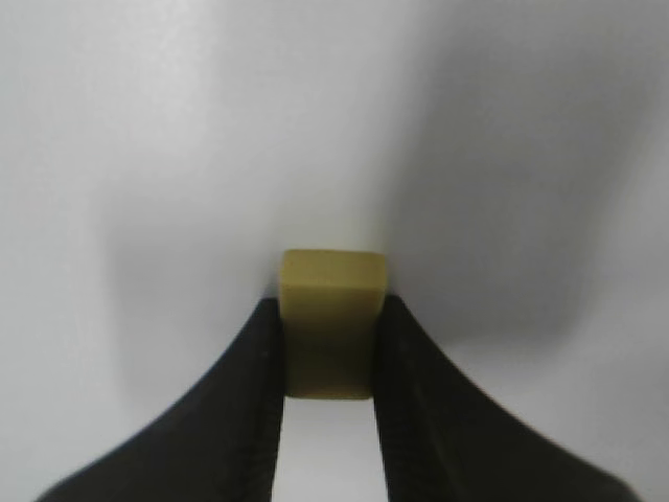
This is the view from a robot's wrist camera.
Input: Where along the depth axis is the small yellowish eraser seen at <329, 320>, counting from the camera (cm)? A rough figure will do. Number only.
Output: 10
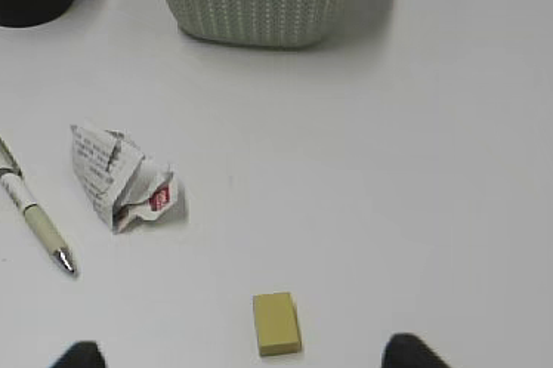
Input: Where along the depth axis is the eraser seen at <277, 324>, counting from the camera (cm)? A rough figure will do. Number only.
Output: 38
